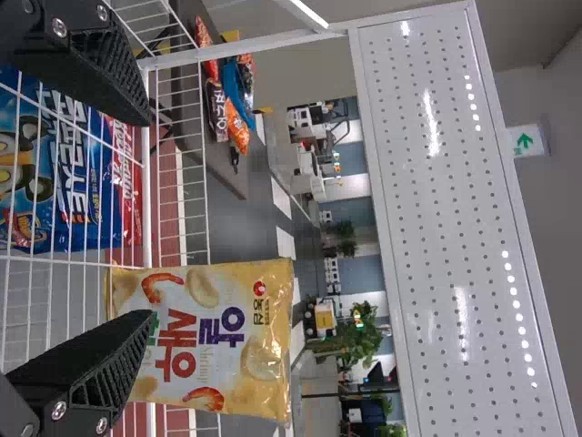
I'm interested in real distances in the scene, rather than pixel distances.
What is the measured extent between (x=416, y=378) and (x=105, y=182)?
1.605 feet

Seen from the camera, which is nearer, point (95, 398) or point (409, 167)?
point (95, 398)

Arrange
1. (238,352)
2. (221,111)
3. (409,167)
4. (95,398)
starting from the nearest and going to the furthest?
(95,398)
(238,352)
(409,167)
(221,111)

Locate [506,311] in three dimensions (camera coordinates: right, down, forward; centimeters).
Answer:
(26.4, 12.0, 44.5)

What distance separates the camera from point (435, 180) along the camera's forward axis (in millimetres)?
485

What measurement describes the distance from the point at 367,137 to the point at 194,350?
14.05 inches

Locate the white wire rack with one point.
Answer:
[182, 55]

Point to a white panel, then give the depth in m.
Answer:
(446, 237), 0.472 m

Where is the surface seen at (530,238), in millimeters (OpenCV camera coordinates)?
(302, 29, 456)

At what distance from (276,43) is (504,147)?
0.36 m

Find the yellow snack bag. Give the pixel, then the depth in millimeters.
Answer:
[209,341], 407 millimeters

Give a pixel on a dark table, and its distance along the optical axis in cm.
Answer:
[228,177], 158.3 cm

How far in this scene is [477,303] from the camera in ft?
1.48

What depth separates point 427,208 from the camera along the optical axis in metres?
0.48

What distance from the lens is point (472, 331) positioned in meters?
0.45

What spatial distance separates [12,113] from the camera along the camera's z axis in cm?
45.4

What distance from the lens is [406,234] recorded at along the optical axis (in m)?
0.48

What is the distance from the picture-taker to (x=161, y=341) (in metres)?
0.41

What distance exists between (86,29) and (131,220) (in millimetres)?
484

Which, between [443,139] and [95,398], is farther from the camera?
[443,139]

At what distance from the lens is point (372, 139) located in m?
0.51
